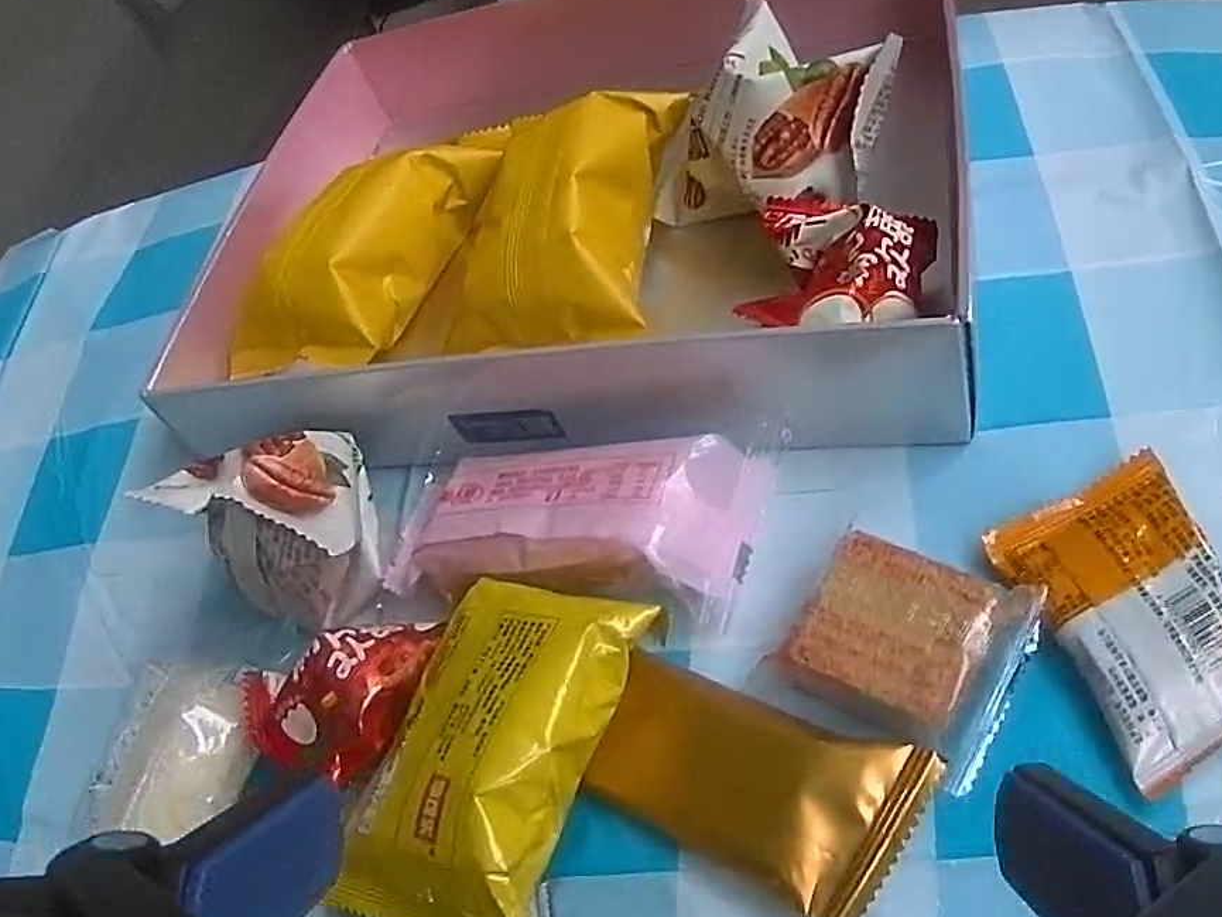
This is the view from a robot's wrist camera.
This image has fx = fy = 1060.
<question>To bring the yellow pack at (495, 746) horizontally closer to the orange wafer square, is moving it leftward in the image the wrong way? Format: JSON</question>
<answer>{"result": "yes"}</answer>
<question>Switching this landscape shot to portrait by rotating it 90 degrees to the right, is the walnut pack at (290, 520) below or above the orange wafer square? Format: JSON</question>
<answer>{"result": "above"}</answer>
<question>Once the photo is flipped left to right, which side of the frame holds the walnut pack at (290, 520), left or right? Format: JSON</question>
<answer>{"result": "right"}</answer>
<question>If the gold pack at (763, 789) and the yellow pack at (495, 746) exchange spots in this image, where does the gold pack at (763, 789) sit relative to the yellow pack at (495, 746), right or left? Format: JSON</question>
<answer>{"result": "left"}</answer>
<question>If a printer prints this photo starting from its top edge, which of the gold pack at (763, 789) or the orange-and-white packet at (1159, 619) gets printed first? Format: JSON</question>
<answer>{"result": "the orange-and-white packet"}</answer>
